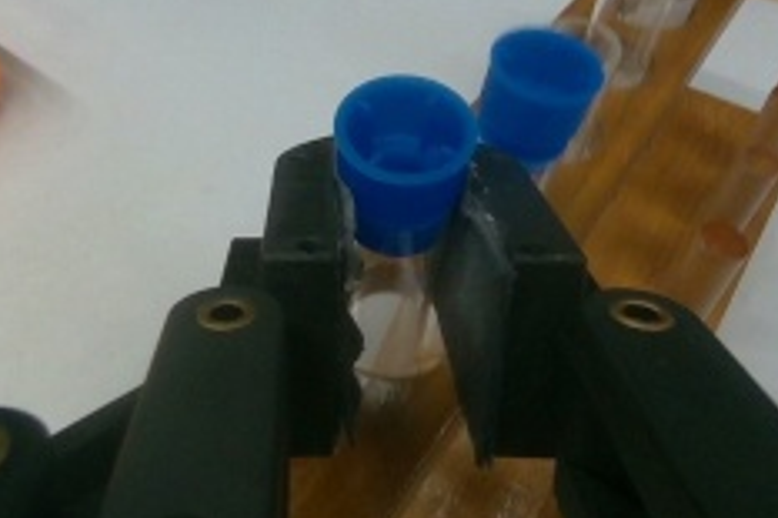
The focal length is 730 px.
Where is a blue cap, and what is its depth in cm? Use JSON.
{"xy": [542, 81], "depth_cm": 8.9}
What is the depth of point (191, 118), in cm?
29.0
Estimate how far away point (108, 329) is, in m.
0.22
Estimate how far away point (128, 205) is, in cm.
25.7
